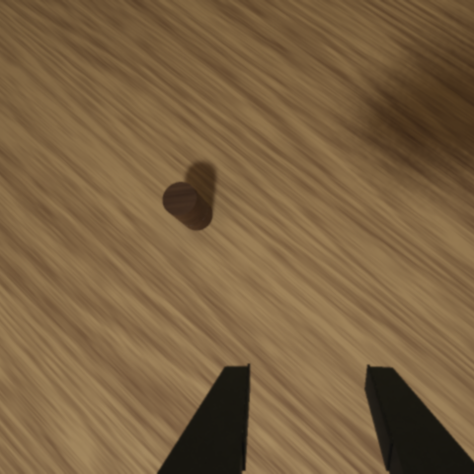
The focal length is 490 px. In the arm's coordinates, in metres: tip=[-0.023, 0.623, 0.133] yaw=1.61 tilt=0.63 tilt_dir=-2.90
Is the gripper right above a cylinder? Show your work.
Cylinder: pixel (187, 205)
Where the gripper would land if it went straight down: (328, 359)
Error right in the picture ≈ -0.084 m
Error up in the picture ≈ 0.092 m
Picture right, in the arm's axes = (cos(yaw), sin(yaw)) = (cos(1.61), sin(1.61)) = (-0.039, 0.999)
Picture up, in the arm's axes = (-sin(yaw), cos(yaw)) = (-0.999, -0.039)
Move = error right · picture right + error up · picture up = -0.084 · (-0.039, 0.999) + 0.092 · (-0.999, -0.039) = (-0.089, -0.088) m
New position = tip + move = (-0.023, 0.623) + (-0.089, -0.088) = (-0.112, 0.535) m
Distance to move = √((-0.089)² + (-0.088)²) = 0.125 m
Lined up (within 0.02 m)? 0.125 ≥ 0.02, so no
